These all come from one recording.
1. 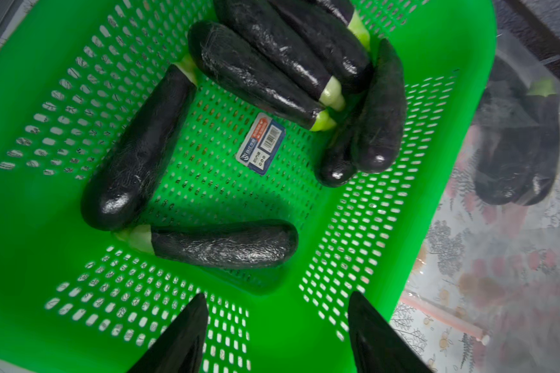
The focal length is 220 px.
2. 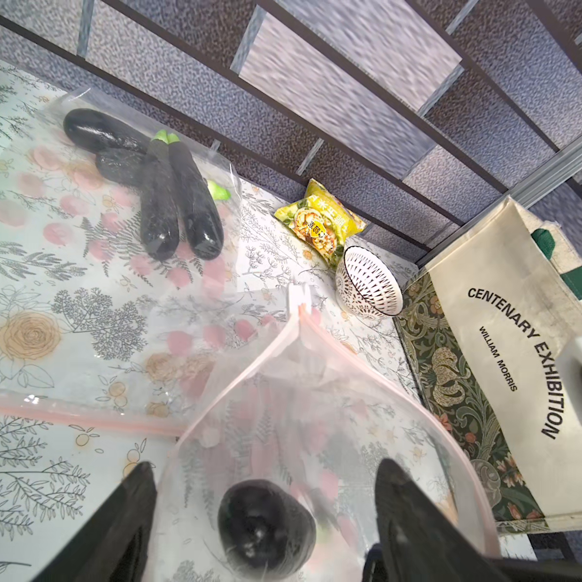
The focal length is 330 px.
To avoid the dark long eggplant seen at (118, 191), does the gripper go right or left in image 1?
right
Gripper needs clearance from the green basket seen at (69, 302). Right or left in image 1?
right
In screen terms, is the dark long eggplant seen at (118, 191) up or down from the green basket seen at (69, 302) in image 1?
up
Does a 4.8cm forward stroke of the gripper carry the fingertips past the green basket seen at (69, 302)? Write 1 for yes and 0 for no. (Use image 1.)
1
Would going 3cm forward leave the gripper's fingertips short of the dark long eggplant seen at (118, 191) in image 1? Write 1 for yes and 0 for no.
1
